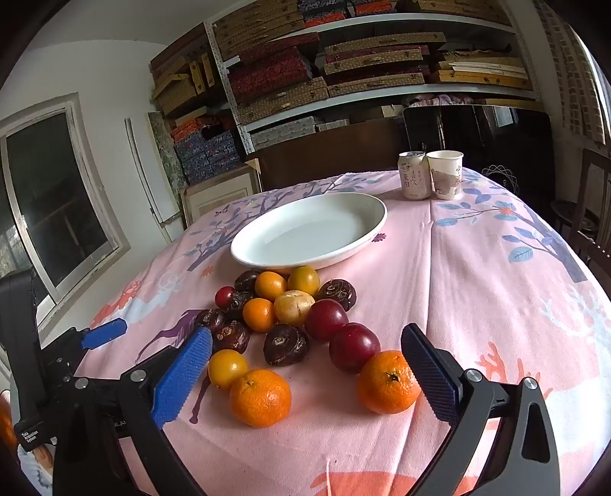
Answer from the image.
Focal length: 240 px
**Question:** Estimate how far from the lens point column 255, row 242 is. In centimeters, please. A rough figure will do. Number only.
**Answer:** 42

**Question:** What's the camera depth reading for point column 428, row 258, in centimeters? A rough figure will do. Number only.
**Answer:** 26

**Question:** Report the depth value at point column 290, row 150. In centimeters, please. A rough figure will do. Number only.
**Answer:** 124

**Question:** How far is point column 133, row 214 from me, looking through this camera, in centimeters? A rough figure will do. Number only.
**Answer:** 118

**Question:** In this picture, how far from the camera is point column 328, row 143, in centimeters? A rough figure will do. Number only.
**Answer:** 116

